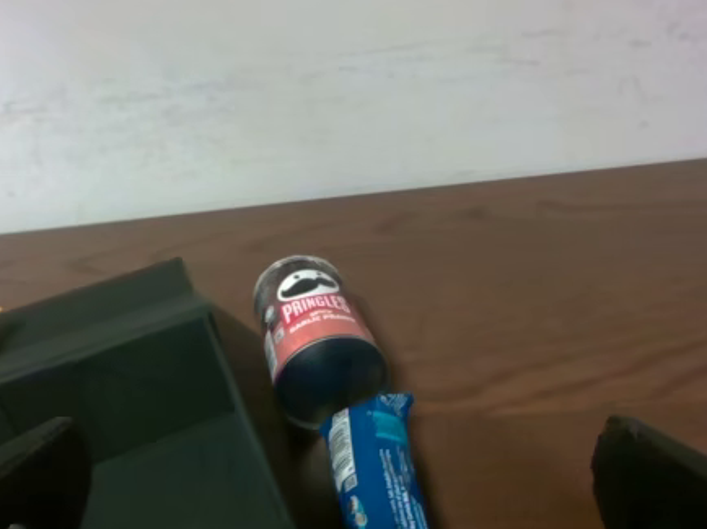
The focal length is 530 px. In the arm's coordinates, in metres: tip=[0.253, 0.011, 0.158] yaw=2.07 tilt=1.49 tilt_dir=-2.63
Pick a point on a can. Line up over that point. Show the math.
Can: pixel (326, 362)
Where the gripper would land: below the image
Error right in the image ~ -0.023 m
Error up in the image ~ 0.163 m
Image right, in the arm's axes = (cos(yaw), sin(yaw)) = (cos(2.07), sin(2.07)) = (-0.479, 0.878)
Image up, in the arm's axes = (-sin(yaw), cos(yaw)) = (-0.878, -0.479)
Move = error right * image right + error up * image up = -0.023 * (-0.479, 0.878) + 0.163 * (-0.878, -0.479) = (-0.132, -0.098) m
Target = tip + move = (0.253, 0.011) + (-0.132, -0.098) = (0.121, -0.087) m
Length of the move = sqrt((-0.132)**2 + (-0.098)**2) = 0.164 m
Lined up before moving (within 0.02 m)? 0.164 >= 0.02, so no
